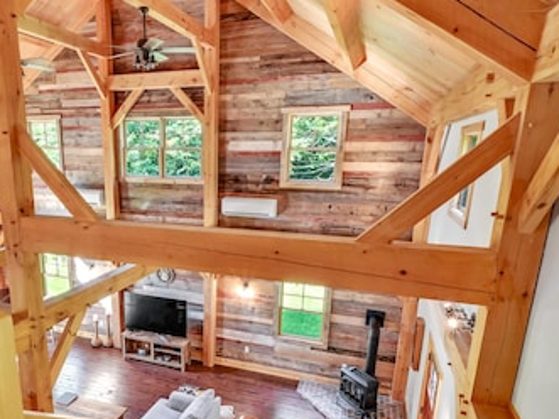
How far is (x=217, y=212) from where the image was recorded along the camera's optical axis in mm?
6712

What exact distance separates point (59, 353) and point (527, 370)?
2754 millimetres

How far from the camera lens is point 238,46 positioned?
6.54 meters

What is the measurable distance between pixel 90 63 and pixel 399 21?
199 inches

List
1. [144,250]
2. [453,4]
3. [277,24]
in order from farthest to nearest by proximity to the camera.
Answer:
[277,24], [144,250], [453,4]

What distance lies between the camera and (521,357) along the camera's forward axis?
79.7 inches

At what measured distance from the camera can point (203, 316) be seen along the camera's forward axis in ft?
23.4

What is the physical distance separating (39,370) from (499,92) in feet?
10.5

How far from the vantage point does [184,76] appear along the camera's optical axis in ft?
21.6

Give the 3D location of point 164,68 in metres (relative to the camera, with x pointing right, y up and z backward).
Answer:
(-1.80, 2.11, -6.78)

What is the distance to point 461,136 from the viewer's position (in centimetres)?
430

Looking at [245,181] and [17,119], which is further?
[245,181]

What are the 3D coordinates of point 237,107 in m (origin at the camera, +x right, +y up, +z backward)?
(-0.69, 1.45, -6.64)

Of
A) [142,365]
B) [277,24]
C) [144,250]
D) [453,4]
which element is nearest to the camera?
[453,4]

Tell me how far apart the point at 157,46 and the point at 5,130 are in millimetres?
2733

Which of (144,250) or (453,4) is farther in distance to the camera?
(144,250)

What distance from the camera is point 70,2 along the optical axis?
643 cm

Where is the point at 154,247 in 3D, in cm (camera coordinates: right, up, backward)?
(-69, -21, -231)

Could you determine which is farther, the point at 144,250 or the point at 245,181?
the point at 245,181

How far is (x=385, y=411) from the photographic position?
6170 millimetres

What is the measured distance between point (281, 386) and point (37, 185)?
5585 mm

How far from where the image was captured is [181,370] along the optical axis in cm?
684

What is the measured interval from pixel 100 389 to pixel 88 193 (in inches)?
130
